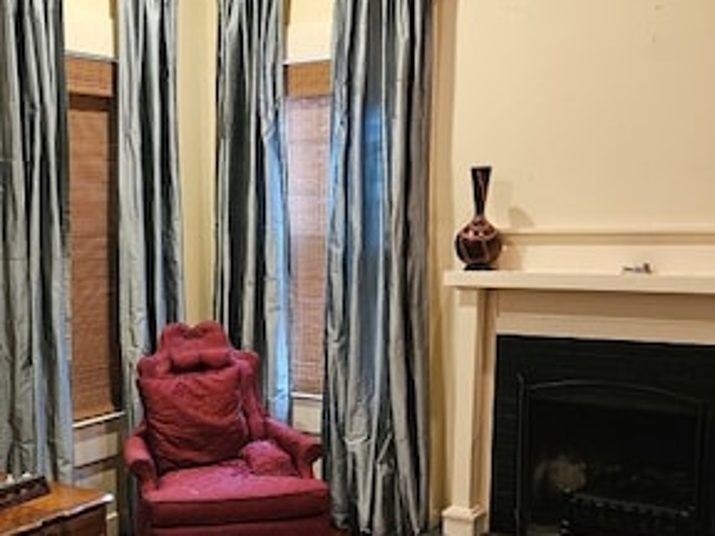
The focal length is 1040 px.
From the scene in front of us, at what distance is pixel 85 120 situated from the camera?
4.38 meters

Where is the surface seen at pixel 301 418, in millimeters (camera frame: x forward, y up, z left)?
(5014, -732, 274)

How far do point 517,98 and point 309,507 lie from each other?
6.21 ft

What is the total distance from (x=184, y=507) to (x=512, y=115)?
211 centimetres

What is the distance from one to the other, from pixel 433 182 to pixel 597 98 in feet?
2.45

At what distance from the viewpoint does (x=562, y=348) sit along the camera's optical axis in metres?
4.39

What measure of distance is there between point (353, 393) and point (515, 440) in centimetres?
73

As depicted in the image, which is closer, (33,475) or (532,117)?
(33,475)

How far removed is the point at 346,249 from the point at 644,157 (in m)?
1.26

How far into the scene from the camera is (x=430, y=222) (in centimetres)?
465

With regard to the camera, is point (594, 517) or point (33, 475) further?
point (594, 517)

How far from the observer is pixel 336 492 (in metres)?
4.75

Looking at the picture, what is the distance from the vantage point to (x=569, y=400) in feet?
14.5

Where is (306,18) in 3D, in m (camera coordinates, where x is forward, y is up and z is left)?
(4.89, 1.14, 0.25)

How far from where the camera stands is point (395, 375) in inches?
179

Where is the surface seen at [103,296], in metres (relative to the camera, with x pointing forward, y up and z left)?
(4.48, -0.12, 1.12)

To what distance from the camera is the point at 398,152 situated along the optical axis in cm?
453

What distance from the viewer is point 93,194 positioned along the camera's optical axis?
4424 mm

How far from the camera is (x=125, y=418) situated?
454 cm

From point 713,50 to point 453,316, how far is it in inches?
55.9
